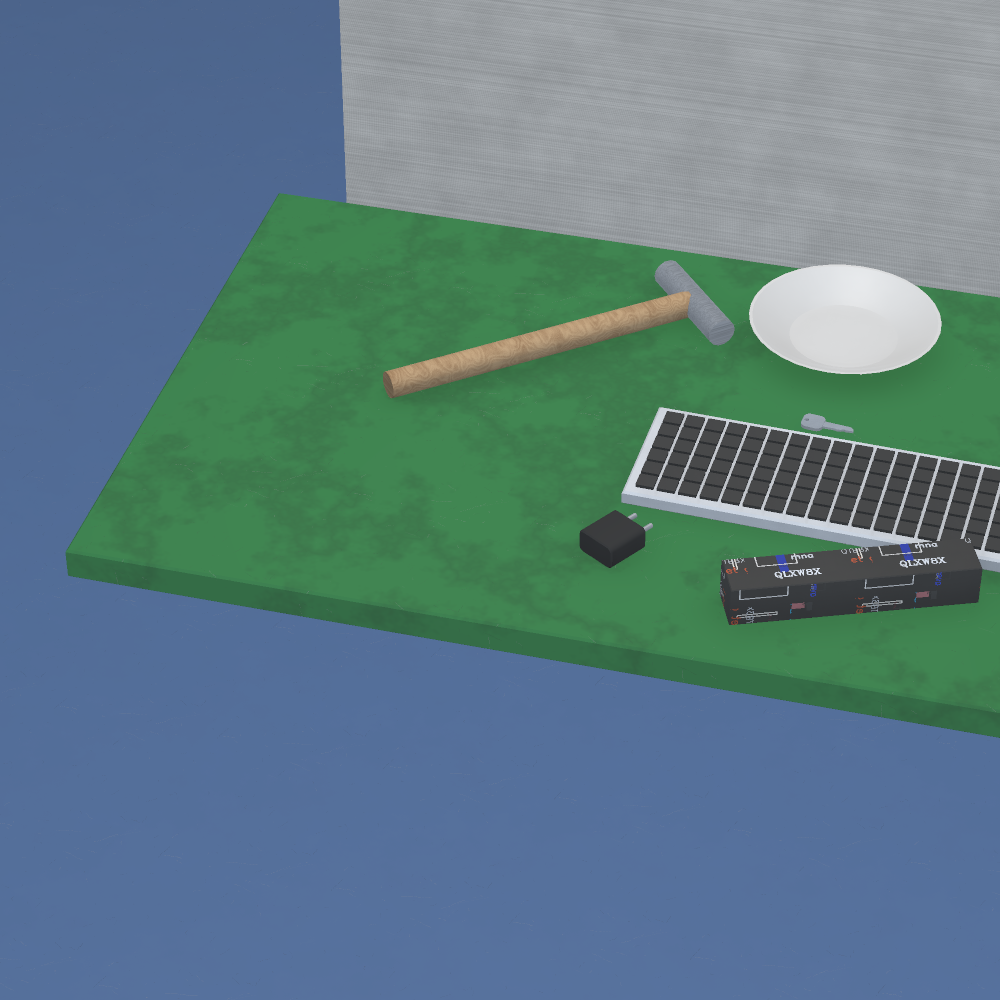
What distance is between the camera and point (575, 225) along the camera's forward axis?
327.4 cm

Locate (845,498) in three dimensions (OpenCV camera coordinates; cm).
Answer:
(29.7, -0.1, 262.8)

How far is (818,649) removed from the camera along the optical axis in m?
2.499

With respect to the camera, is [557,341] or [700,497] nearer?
[700,497]

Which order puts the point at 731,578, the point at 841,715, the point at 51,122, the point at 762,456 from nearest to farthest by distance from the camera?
the point at 731,578 → the point at 762,456 → the point at 841,715 → the point at 51,122

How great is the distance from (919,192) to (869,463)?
1.828ft

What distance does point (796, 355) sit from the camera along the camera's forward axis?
280.8 centimetres

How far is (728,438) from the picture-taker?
2696 millimetres

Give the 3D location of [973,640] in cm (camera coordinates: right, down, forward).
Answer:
(38.8, 11.5, 250.8)

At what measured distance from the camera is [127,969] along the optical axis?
125.88 inches

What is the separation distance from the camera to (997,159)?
309.2cm

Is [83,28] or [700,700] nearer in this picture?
[700,700]

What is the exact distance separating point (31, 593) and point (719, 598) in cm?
135.2

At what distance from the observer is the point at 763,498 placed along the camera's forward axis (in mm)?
2628

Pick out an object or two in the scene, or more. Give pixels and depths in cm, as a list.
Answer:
- box (850, 581): 251.1 cm
- key (820, 423): 273.6 cm

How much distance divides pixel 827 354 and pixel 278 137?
1834 mm

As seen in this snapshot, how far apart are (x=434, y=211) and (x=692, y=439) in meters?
0.711

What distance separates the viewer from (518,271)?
115.44 inches
